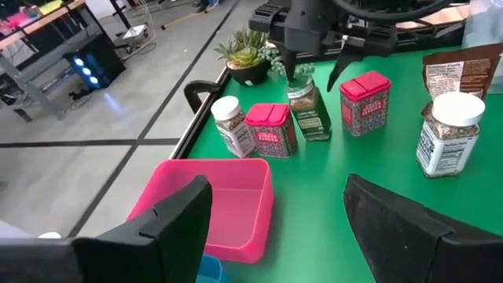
The lid seen at (x=458, y=108) closer than 0.6 m to the fingertips? Answer yes or no.
Yes.

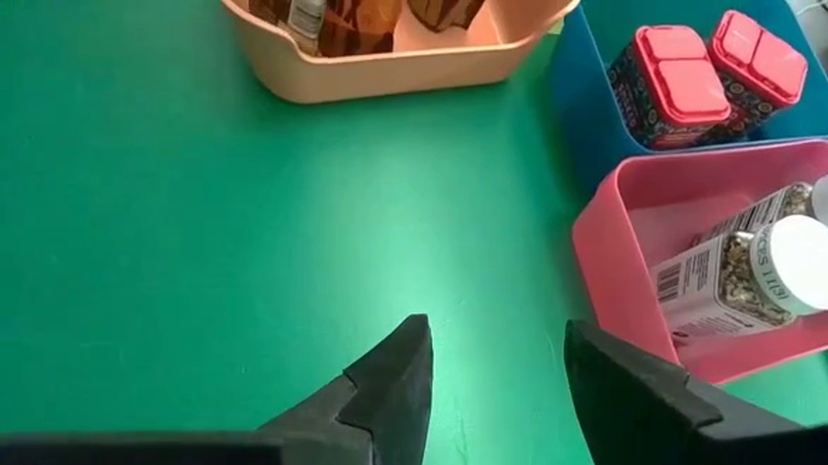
The white-capped jar seen at (x=752, y=280) closer than 0.28 m to the fingertips? Answer yes or no.
Yes.

